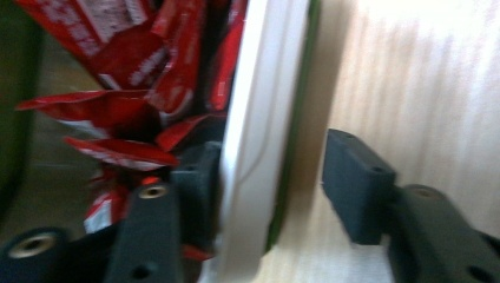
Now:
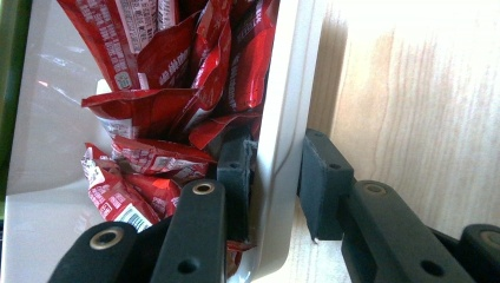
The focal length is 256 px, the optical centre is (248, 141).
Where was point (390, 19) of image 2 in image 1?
out of view
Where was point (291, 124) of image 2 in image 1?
moved
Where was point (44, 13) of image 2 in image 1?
out of view
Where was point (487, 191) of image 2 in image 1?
out of view
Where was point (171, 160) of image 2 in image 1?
moved
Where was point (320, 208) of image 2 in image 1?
on the gripper
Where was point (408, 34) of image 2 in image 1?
out of view
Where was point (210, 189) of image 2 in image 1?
on the gripper
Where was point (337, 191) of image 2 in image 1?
on the gripper
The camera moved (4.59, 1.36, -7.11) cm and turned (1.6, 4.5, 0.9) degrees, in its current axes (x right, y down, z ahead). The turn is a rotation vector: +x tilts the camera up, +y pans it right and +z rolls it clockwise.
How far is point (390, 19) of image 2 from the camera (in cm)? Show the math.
Match in image 1: out of view, so can't triangulate
Depth ~ 10.9 cm
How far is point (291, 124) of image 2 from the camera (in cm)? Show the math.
Match in image 1: it moved, so can't triangulate
Depth ~ 8.2 cm
